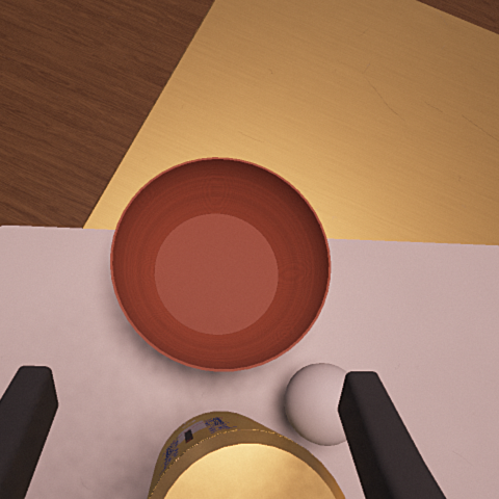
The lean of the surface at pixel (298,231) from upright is 31 deg.
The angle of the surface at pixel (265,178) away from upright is 19 deg.
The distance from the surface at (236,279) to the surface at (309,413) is 0.087 meters.
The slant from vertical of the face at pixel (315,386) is 52 deg.
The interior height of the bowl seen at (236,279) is 0.034 meters.
